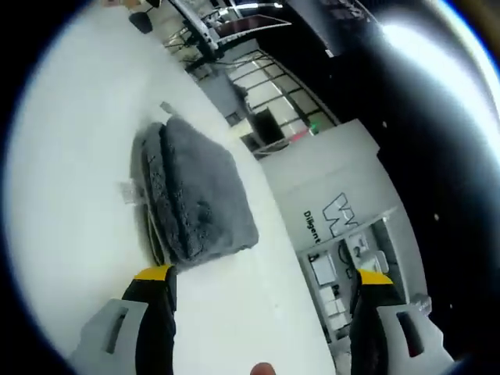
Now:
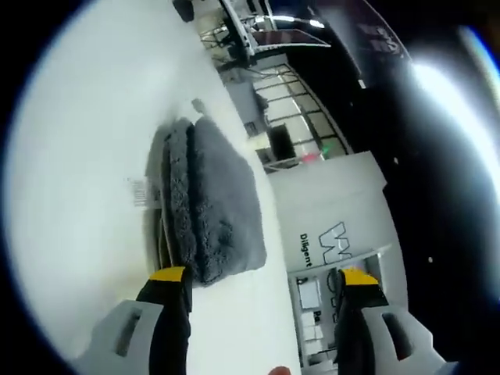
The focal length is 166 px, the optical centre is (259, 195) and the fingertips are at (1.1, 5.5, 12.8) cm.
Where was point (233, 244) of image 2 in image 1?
[213, 220]
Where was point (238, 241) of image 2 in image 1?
[219, 217]
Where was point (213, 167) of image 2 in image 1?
[185, 157]
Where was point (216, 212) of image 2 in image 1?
[193, 194]
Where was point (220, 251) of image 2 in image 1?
[200, 228]
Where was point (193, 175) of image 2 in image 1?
[168, 167]
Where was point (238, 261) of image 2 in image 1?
[220, 235]
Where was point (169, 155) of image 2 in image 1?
[146, 155]
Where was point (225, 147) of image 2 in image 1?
[196, 138]
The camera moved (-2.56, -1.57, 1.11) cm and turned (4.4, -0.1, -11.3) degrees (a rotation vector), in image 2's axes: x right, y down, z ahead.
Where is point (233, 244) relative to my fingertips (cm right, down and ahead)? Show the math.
Match in image 1: (213, 220)
Lens distortion: small
Without the rotation = (213, 220) rotated by (-4.4, 0.1, 11.3) degrees = (207, 223)
Disparity in x = 207 - 233 = -26 px
Pixels from centre = 207 - 259 = -52 px
Depth = (focal length × move right - pixels from centre × move ahead) / disparity = (166 × (-2.56) - (-52) × 1.11) / (-26) = (-424.96 - (-57.72)) / (-26) = -367.24 / (-26) = 14.1 cm
Right of the camera ≈ -2.2 cm
Down from the camera ≈ 4.4 cm
From the fingertips = (right, down, depth) - fingertips = (-2.2, 4.4, 14.1) - (1.1, 5.5, 12.8) = (-3.3, -1.1, 1.3) cm
Between the fingers? maybe
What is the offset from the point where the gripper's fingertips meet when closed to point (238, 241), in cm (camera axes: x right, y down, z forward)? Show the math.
Match in image 1: (219, 217)
Lens distortion: small
Without the rotation = (219, 217) rotated by (-4.4, 0.1, 11.3) degrees = (214, 222)
Disparity in x = 214 - 238 = -24 px
Pixels from centre = 214 - 259 = -45 px
Depth = (focal length × move right - pixels from centre × move ahead) / disparity = (166 × (-2.56) - (-45) × 1.11) / (-24) = (-424.96 - (-49.95)) / (-24) = -375.01 / (-24) = 15.6 cm
Right of the camera ≈ -2.0 cm
Down from the camera ≈ 4.5 cm
From the fingertips = (right, down, depth) - fingertips = (-2.0, 4.5, 15.6) - (1.1, 5.5, 12.8) = (-3.1, -1.0, 2.8) cm
Between the fingers? no
